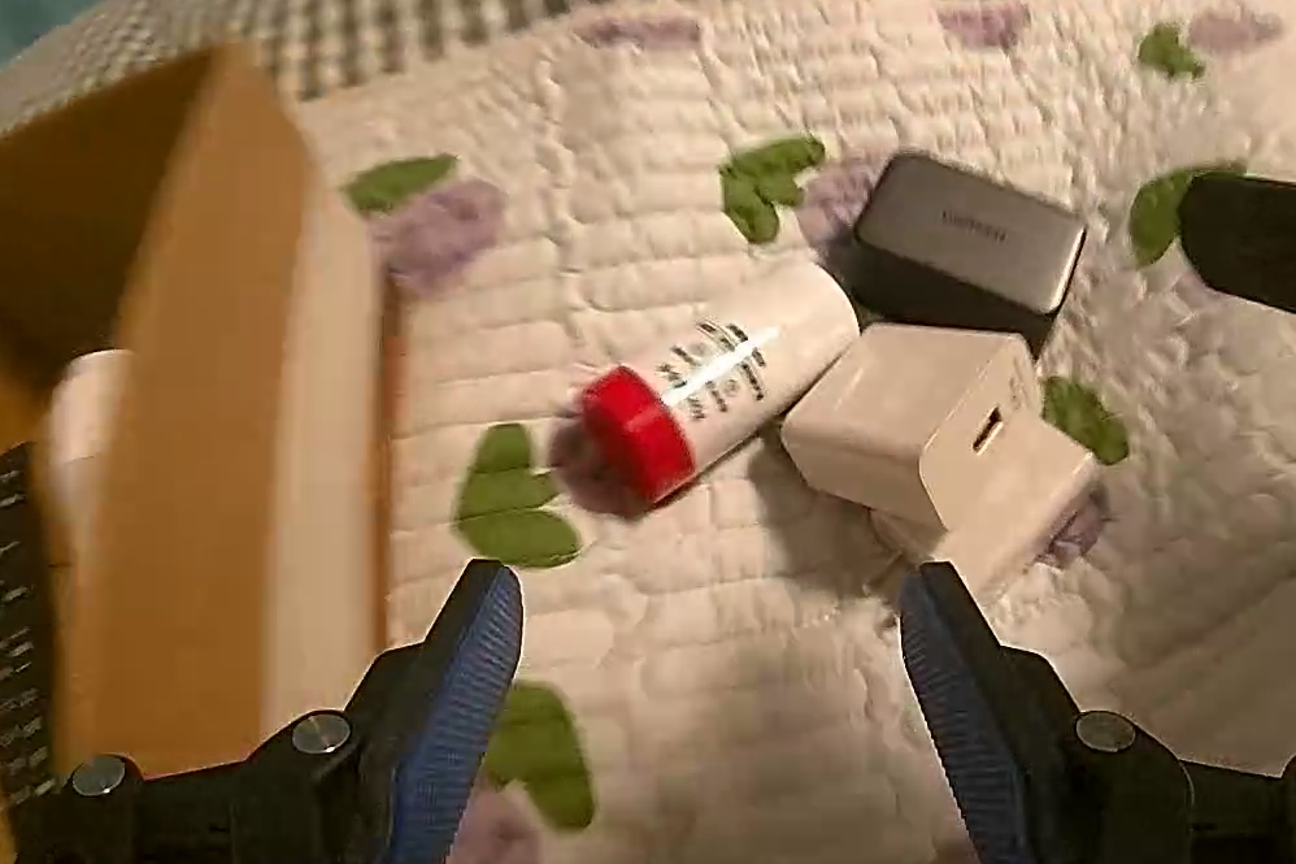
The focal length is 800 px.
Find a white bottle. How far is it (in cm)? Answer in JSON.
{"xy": [697, 395], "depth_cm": 20.3}
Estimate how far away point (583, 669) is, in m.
0.192
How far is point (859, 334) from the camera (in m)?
0.224
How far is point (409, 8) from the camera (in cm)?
30.7
